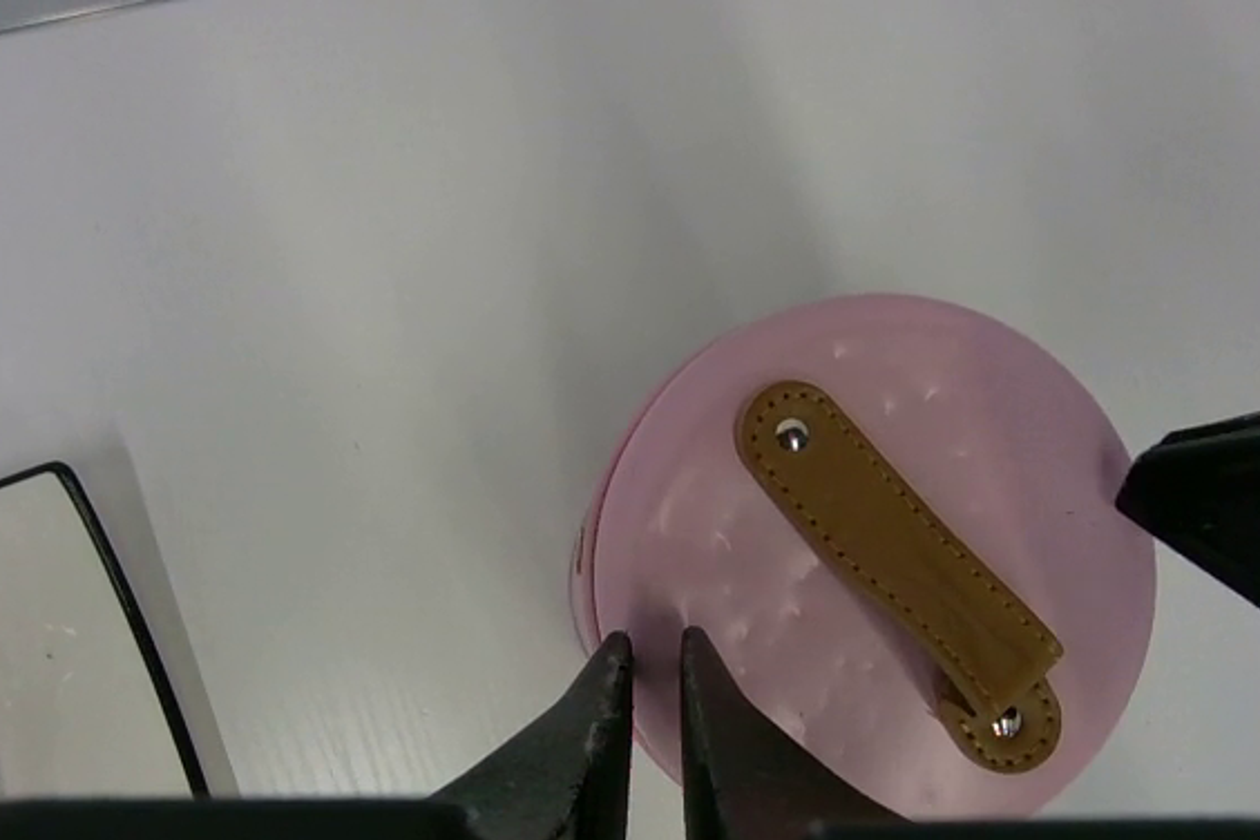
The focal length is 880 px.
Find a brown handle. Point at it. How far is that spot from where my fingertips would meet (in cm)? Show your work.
Where the fingertips would meet: at (648, 650), depth ≈ 14.9 cm
Brown handle: at (896, 570), depth ≈ 14.5 cm
Ahead = object depth − fingertip depth = 14.5 − 14.9 = -0.4 cm
Right of the fingertips ≈ 4.1 cm
Down from the fingertips ≈ -1.4 cm
Total distance = √(ahead² + right² + down²) = √((-0.4)² + 4.1² + (-1.4)²) = 4.4 cm
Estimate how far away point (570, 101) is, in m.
0.316
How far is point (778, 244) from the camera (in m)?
0.324
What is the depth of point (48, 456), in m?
0.283
